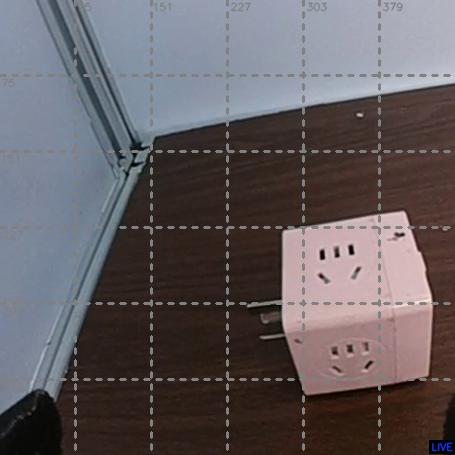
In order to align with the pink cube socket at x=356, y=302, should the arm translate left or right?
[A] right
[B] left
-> A
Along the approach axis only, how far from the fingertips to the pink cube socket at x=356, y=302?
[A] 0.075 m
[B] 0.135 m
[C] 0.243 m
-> A
